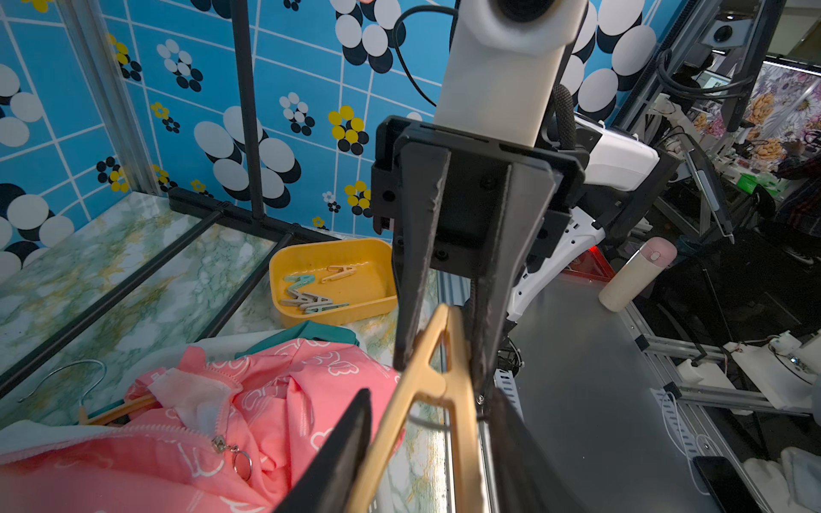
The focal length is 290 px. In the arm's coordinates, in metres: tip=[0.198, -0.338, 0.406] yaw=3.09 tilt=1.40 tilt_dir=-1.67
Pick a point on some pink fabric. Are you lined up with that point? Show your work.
Pink fabric: at (275, 398)
Spot straight below the gripper: (424, 403)
Gap right in the picture: about -0.089 m
Gap up in the picture: about 0.083 m
Picture right, in the arm's axes = (cos(yaw), sin(yaw)) = (cos(3.09), sin(3.09)) = (-0.999, 0.052)
Picture up, in the arm's axes = (-sin(yaw), cos(yaw)) = (-0.052, -0.999)
Move = gap right * picture right + gap up * picture up = -0.089 * (-0.999, 0.052) + 0.083 * (-0.052, -0.999) = (0.085, -0.088) m
Target = tip + move = (0.198, -0.338) + (0.085, -0.088) = (0.283, -0.426) m
Length of the move = sqrt(0.085^2 + (-0.088)^2) = 0.122 m
Lined up (within 0.02 m)? 0.122 >= 0.02, so no
